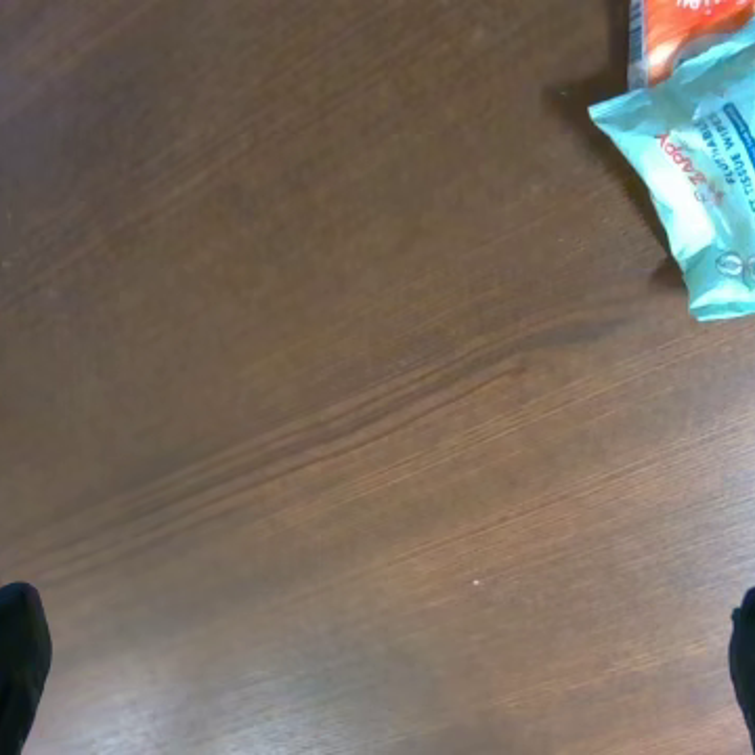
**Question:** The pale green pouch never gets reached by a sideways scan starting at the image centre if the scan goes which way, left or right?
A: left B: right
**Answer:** A

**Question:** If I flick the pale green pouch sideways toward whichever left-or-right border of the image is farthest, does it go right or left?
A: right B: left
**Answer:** B

